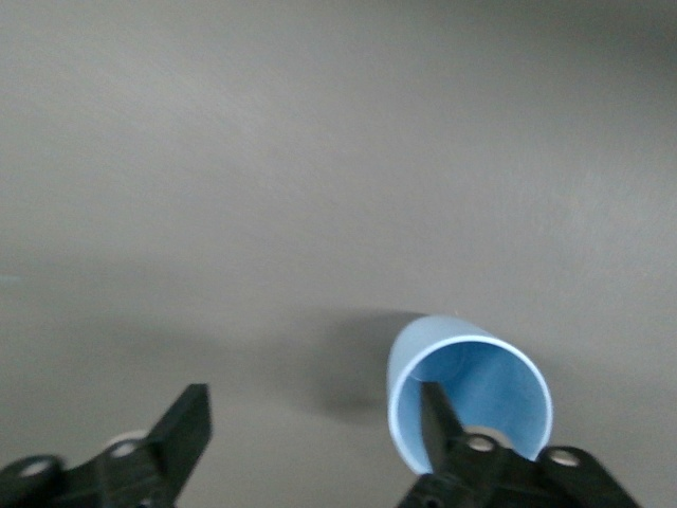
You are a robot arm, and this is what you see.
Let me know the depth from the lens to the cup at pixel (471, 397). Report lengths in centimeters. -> 26.8
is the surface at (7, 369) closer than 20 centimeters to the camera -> no
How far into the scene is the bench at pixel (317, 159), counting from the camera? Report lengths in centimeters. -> 29.2
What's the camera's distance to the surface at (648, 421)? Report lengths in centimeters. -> 29.5
